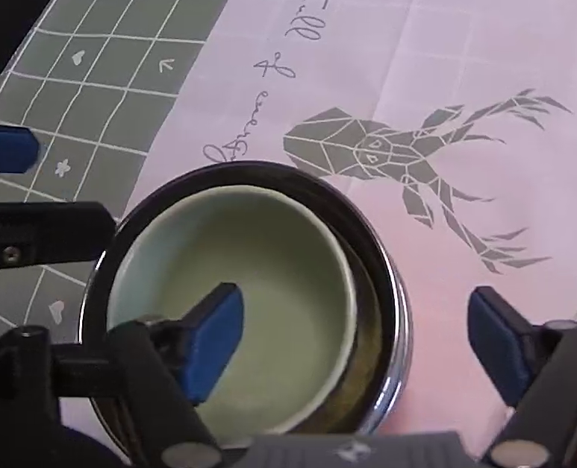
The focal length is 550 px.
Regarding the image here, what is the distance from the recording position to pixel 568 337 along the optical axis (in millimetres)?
87

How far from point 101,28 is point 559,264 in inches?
16.03

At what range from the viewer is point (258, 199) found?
22.0cm

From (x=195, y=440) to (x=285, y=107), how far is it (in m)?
0.31

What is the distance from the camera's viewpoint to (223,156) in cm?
35.3

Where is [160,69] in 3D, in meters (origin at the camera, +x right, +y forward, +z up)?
(-0.099, 0.405, 0.122)

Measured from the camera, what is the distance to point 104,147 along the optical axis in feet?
1.29

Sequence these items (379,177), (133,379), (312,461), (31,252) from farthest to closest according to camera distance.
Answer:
(379,177) > (31,252) > (133,379) > (312,461)

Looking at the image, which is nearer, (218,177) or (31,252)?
(31,252)

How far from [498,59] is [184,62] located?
0.23 meters

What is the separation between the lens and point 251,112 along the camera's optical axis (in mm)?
361

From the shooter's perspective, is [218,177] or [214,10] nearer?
[218,177]

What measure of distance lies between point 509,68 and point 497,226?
0.10m

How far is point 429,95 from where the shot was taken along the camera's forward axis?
0.32 metres

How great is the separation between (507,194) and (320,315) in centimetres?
13.4

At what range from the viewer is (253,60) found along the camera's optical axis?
37.8 cm

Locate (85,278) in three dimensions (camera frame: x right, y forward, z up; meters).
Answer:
(-0.136, 0.359, -0.032)

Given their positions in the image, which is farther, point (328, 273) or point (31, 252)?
point (328, 273)

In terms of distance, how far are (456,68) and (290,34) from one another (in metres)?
0.12

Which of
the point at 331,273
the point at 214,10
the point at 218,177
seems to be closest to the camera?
the point at 331,273

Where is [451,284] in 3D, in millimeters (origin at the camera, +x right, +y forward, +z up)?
(82, 278, -27)

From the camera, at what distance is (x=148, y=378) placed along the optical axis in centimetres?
8.1

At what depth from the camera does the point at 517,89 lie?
0.996ft
